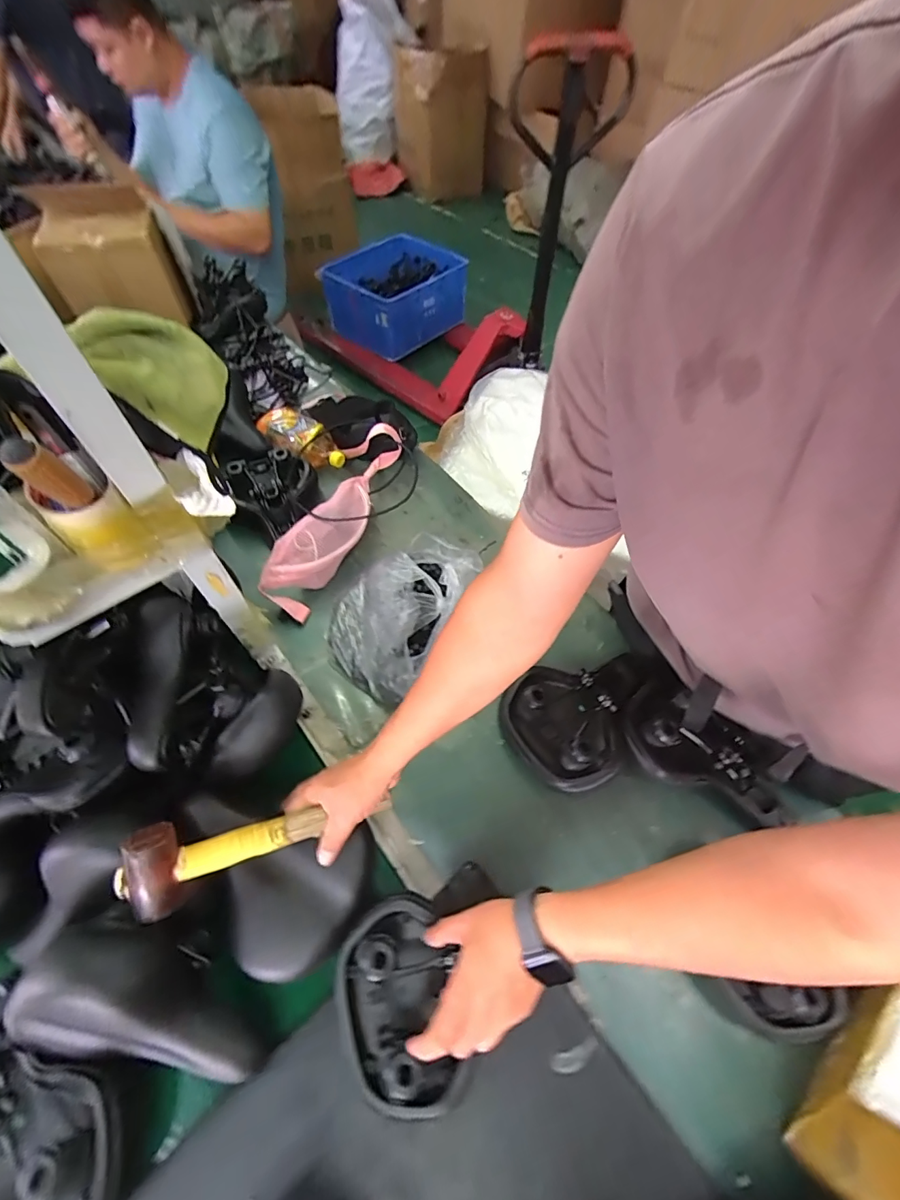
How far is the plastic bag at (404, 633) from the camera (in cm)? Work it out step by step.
Edge pixels: (441, 539), (354, 685)
True span ~ 28.6 cm
Apparent span = sqrt((441 - 354)**2 + (685 - 539)**2) = 170 px
Focal length ~ 460 px
Distance = focal length * true span / apparent span = 460 * 28.6 / 170 = 77.4 cm
